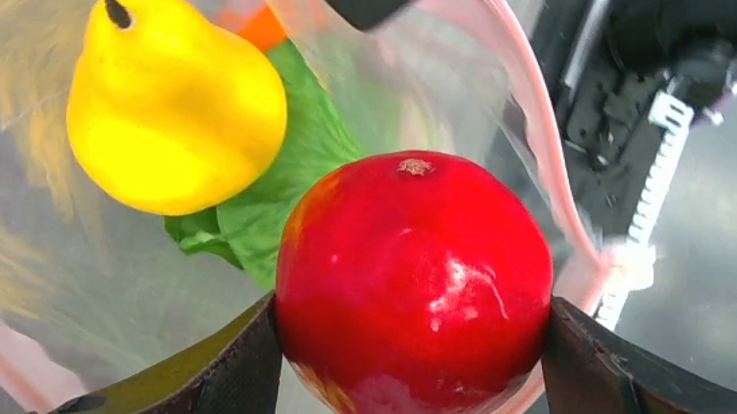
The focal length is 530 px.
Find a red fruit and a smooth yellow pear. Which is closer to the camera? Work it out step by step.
Red fruit: pixel (414, 274), depth ≈ 11.1 cm
Smooth yellow pear: pixel (168, 105), depth ≈ 16.6 cm
Comparison: 11.1 < 16.6
Closer: red fruit
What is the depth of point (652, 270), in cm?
47.4
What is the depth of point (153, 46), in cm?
15.5
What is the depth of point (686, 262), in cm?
48.6
